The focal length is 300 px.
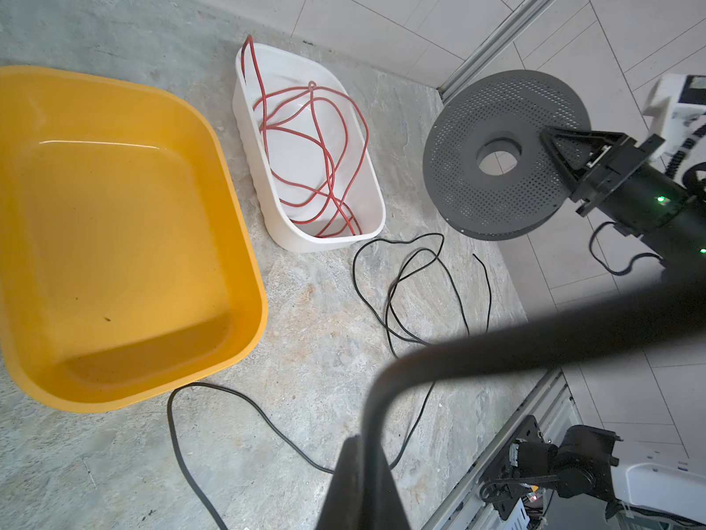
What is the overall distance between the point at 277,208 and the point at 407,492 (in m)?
0.367

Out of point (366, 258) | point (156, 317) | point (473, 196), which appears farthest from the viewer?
point (366, 258)

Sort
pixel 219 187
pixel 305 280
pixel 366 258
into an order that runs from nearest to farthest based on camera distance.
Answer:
pixel 219 187
pixel 305 280
pixel 366 258

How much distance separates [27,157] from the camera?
25.5 cm

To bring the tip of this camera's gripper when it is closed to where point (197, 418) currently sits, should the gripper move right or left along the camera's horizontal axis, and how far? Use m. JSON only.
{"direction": "left", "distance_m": 0.143}

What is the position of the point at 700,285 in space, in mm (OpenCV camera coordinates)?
(46, 3, 39)

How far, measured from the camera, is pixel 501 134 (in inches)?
15.75

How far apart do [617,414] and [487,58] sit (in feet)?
2.735

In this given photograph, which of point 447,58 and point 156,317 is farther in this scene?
point 447,58

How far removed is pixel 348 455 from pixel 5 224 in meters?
0.293

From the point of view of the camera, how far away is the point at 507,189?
391mm

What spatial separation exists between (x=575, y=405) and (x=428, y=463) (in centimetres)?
53.6

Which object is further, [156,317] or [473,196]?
[473,196]

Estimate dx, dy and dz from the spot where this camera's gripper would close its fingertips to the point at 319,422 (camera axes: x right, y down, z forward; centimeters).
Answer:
(-3.9, 11.4, 24.0)

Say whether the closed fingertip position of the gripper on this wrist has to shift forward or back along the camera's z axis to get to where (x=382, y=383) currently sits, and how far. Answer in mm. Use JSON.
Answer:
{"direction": "back", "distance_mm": 21}

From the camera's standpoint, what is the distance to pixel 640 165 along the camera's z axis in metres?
0.300

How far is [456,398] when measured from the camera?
0.475 metres

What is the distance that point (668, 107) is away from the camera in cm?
31.4

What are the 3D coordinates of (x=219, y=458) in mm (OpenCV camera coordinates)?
(-124, 167, 267)

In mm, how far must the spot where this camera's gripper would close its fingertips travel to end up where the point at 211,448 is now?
241

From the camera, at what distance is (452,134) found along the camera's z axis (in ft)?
1.392

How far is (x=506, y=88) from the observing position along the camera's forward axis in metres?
0.391

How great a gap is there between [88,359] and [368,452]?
0.271 metres

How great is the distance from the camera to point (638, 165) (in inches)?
11.74

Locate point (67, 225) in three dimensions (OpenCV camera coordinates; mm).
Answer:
(-243, -32, 257)

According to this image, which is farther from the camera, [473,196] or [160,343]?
[473,196]

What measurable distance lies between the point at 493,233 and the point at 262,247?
303 mm
